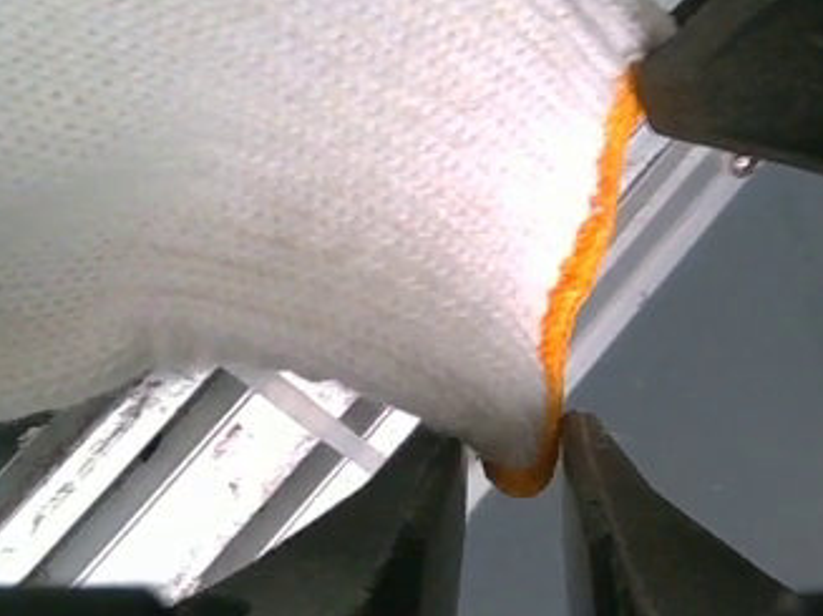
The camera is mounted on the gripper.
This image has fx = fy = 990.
[request] Estimate the distance from the fingertips to the glove @ (109, 46). A rough figure will do. Say it as you would aloud.
[reply] Eight centimetres
